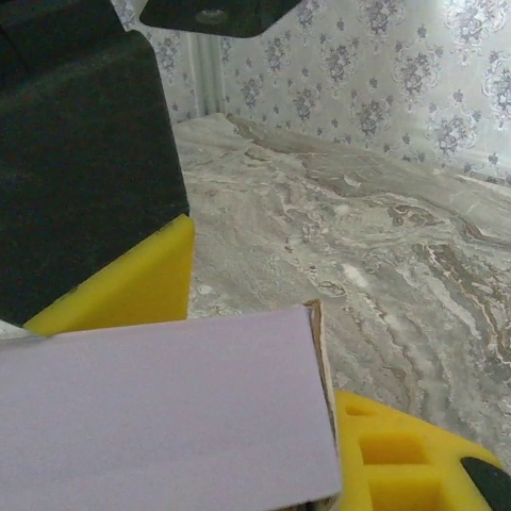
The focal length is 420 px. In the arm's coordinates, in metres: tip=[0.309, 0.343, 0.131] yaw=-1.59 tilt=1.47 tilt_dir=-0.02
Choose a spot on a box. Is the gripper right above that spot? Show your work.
Box: at (200, 414)
Going straight down, the gripper lands at: (311, 413)
Offset right in the picture ≈ -0.017 m
Offset up in the picture ≈ -0.023 m
Picture right, in the arm's axes = (cos(yaw), sin(yaw)) = (cos(-1.59), sin(-1.59)) = (-0.019, -1.000)
Picture up, in the arm's axes = (-sin(yaw), cos(yaw)) = (1.000, -0.019)
Move = offset right × picture right + offset up × picture up = -0.017 × (-0.019, -1.000) + (-0.023) × (1.000, -0.019) = (-0.023, 0.017) m
New position = tip + move = (0.309, 0.343) + (-0.023, 0.017) = (0.286, 0.360) m
Length of the move = √((-0.023)² + 0.017²) = 0.029 m
Lined up (within 0.02 m)? 0.029 ≥ 0.02, so no
